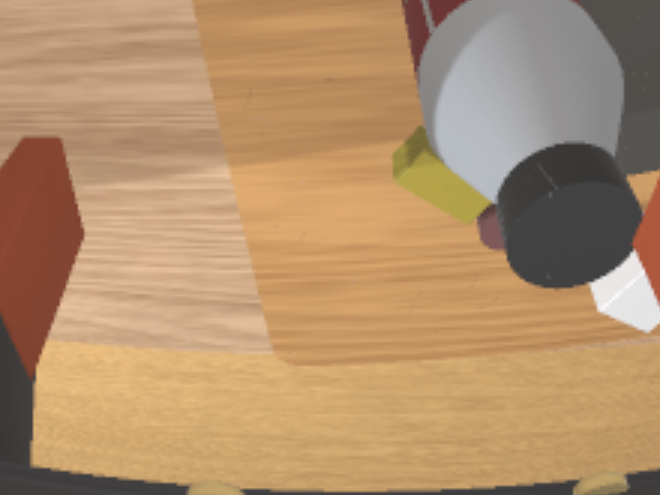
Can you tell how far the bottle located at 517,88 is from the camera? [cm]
Roughly 14.5 cm
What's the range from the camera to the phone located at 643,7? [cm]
Roughly 25.5 cm
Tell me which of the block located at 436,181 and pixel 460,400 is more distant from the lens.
Pixel 460,400
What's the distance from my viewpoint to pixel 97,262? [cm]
Roughly 38.1 cm
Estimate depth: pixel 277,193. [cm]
Roughly 33.9 cm
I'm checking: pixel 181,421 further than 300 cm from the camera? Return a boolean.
False
